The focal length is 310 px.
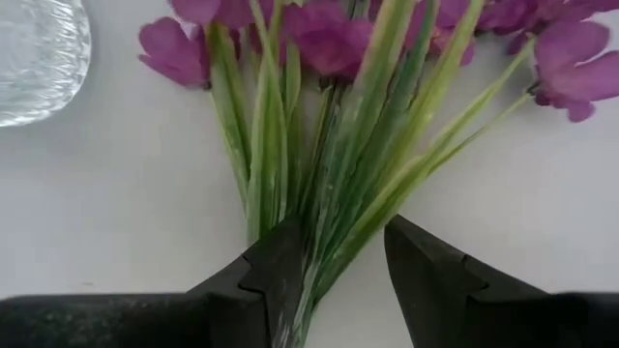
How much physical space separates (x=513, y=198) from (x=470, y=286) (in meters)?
0.089

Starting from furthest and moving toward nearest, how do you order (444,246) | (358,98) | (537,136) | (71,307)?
(537,136) > (358,98) > (444,246) > (71,307)

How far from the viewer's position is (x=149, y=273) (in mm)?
126

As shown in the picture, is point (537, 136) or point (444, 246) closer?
point (444, 246)

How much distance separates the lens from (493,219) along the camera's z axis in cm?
13.1

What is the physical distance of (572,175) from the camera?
0.429 ft

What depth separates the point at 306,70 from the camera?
0.376 ft

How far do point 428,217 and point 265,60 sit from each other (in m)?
0.090

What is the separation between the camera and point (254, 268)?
67mm

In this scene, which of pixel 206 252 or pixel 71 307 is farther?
pixel 206 252

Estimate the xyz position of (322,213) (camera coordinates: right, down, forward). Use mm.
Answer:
(3, 13, 113)

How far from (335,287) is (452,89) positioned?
0.306 feet

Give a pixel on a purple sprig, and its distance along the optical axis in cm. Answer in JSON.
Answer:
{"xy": [329, 145], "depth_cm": 11.3}

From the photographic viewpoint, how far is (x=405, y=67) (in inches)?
4.25

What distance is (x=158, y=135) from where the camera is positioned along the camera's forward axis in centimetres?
11.8

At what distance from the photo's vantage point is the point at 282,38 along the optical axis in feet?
0.360

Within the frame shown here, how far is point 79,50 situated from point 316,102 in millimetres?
84

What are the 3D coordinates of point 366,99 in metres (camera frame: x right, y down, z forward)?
(0.018, -0.026, 0.107)

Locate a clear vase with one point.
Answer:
(40, 48)
